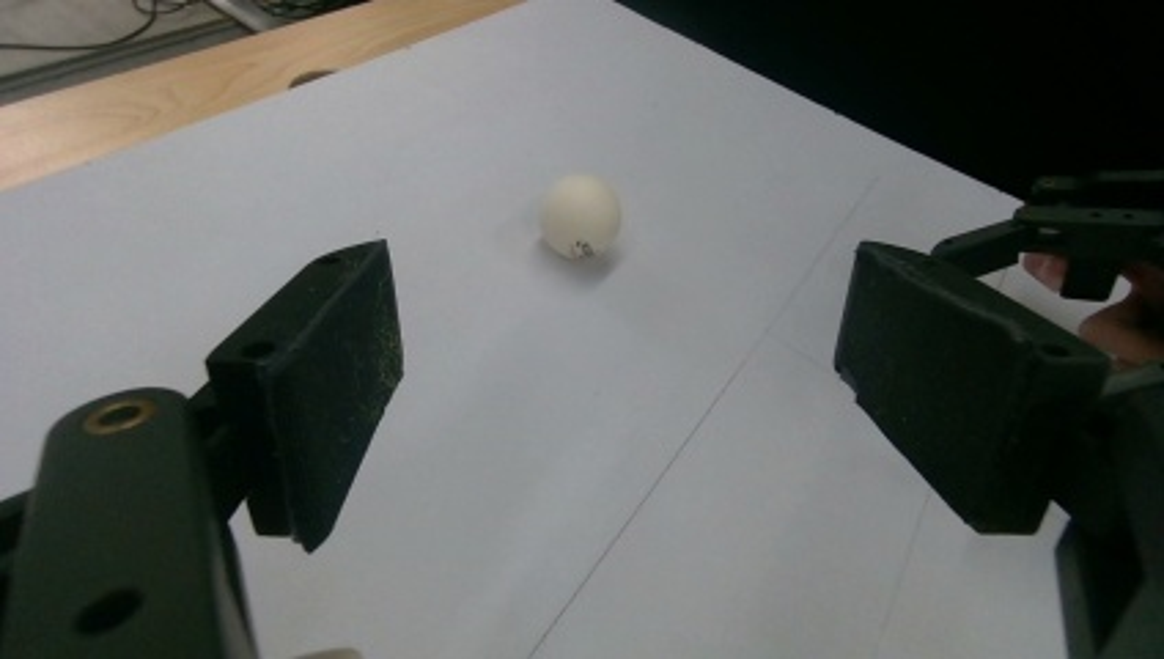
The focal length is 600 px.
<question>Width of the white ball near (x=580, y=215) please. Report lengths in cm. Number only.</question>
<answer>4</answer>
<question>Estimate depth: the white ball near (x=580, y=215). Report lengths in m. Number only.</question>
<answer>0.27</answer>
